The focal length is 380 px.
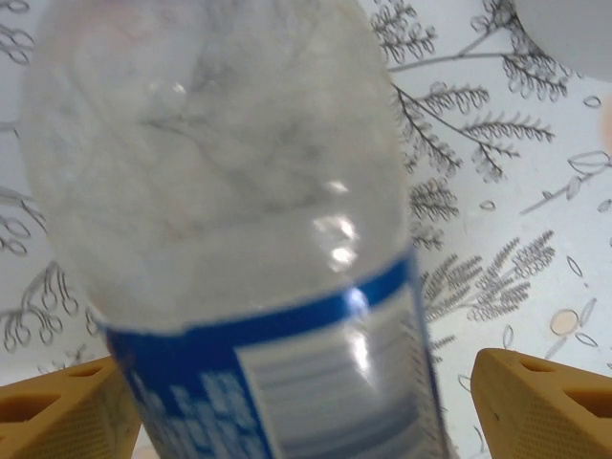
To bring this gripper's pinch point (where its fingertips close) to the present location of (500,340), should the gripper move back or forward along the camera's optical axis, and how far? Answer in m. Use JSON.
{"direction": "forward", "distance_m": 0.022}

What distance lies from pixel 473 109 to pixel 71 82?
96 millimetres

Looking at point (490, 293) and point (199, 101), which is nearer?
point (199, 101)

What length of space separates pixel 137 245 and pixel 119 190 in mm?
14

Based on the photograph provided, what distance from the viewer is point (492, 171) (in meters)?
0.100

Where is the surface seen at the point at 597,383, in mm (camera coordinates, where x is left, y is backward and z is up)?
(-56, -71, -29)

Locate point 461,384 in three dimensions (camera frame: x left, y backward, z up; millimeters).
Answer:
(-51, -119, -49)

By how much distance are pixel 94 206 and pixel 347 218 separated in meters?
0.063

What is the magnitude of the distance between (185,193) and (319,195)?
33 millimetres

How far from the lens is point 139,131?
0.289 feet

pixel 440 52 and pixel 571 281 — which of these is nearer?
pixel 440 52

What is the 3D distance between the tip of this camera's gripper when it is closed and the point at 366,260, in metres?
0.031

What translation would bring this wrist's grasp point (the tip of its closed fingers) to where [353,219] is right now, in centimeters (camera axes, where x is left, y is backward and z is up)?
(-1.1, -0.3, 3.7)

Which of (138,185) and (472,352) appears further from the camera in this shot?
(472,352)

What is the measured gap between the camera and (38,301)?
0.096 metres

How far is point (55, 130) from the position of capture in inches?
3.38

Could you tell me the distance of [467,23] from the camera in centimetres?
9.0

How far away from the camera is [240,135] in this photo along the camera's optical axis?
9.1 centimetres

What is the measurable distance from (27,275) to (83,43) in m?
0.058

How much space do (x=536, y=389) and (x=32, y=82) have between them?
0.398 ft

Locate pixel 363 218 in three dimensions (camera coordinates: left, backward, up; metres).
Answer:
(-0.016, -0.097, 0.003)

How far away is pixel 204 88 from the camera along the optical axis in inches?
3.43

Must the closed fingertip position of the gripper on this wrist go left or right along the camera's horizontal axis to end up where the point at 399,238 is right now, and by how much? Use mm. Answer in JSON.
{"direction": "right", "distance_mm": 24}

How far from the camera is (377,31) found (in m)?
0.088

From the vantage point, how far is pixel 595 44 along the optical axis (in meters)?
0.091
